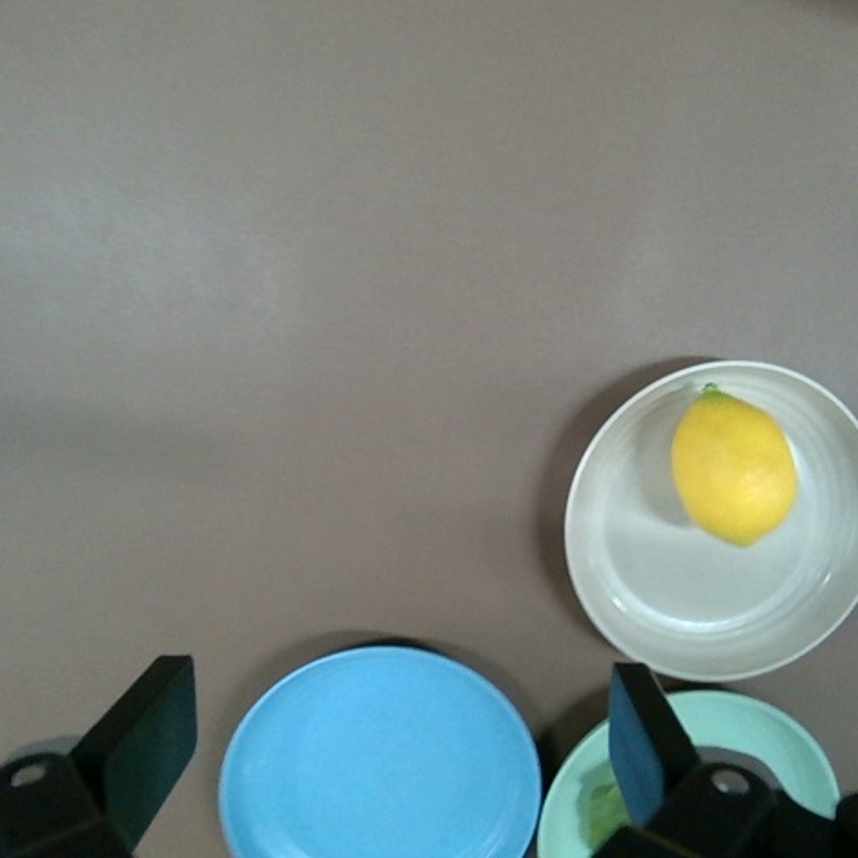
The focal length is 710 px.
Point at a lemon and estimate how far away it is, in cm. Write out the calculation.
Pixel: (736, 476)
Edges: (675, 439), (793, 501)
Apparent span = √((793 − 675)² + (501 − 439)²) = 133 px
Real span ≈ 7.0 cm
Depth = focal length × real span ÷ apparent span = 710 × 7.0 ÷ 133 = 37.4 cm
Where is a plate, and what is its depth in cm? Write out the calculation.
Pixel: (700, 607)
Edges: (725, 361), (725, 680)
Apparent span = 680 − 361 = 319 px
Real span ≈ 19.9 cm
Depth = focal length × real span ÷ apparent span = 710 × 19.9 ÷ 319 = 44.3 cm
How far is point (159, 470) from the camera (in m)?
0.43
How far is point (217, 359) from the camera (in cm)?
41.9
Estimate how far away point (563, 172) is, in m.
0.41
